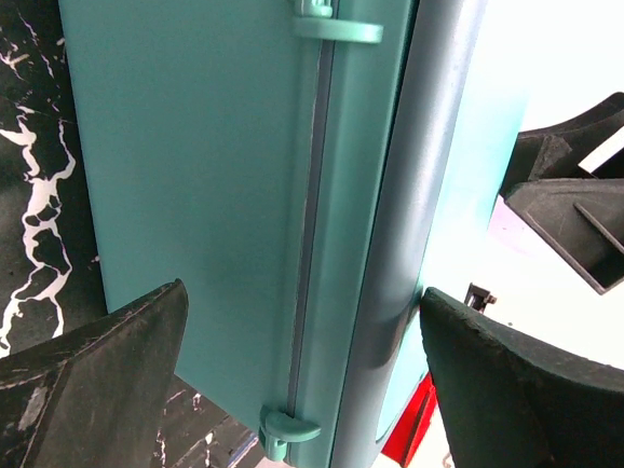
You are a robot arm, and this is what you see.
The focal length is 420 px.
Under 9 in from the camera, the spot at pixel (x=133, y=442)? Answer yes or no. Yes.
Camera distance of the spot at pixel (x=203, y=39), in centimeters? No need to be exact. About 12 cm from the camera.
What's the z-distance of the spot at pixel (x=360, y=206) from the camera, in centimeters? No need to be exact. The spot at pixel (x=360, y=206) sits about 11 cm away.
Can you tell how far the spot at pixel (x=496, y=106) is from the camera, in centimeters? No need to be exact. Around 14 cm.
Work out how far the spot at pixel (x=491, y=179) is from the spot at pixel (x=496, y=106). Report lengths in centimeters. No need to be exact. My estimate is 6 cm.
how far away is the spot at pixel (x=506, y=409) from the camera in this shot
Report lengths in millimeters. The depth is 82 mm.
